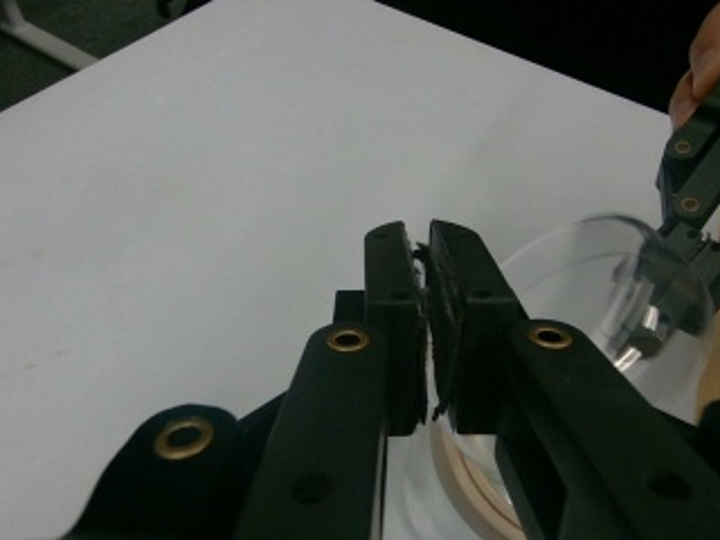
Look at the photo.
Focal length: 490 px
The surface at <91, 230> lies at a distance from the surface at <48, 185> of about 5.1 centimetres.
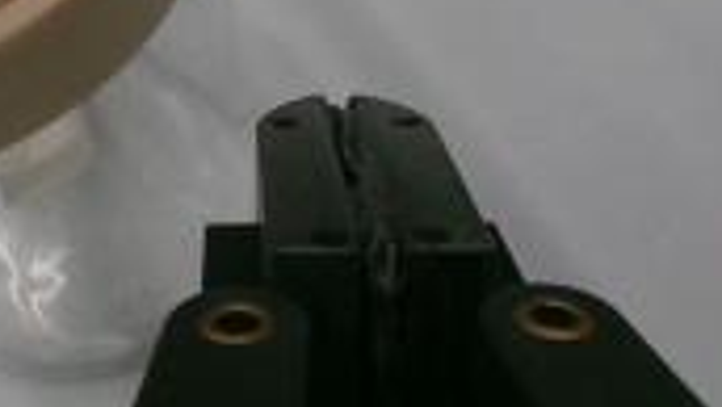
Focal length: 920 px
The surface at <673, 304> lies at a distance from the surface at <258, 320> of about 11.7 centimetres.
